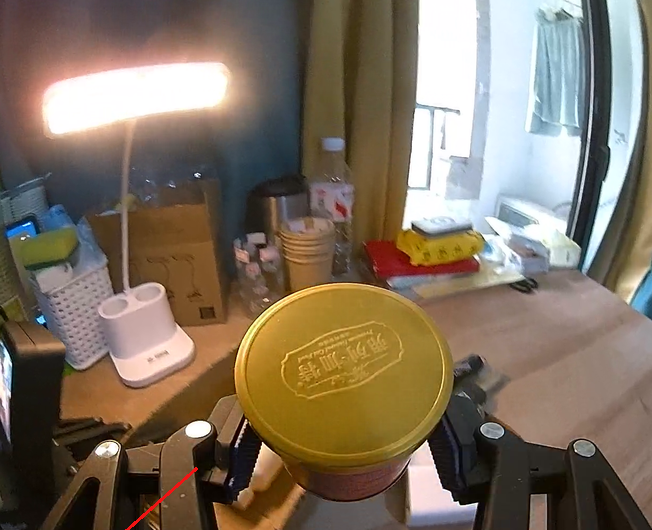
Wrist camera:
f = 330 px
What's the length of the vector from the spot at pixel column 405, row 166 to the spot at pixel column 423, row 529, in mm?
500
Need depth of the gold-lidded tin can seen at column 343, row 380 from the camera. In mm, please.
76
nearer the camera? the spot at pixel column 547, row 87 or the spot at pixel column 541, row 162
spot at pixel column 547, row 87
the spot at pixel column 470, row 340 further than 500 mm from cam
No
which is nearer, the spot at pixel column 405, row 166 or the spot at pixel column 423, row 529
spot at pixel column 423, row 529
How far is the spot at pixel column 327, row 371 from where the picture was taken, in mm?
78
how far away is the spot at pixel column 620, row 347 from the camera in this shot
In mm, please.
315
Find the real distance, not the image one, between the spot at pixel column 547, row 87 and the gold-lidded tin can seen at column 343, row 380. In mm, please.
2030
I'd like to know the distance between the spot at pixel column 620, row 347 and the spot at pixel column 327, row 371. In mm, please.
490
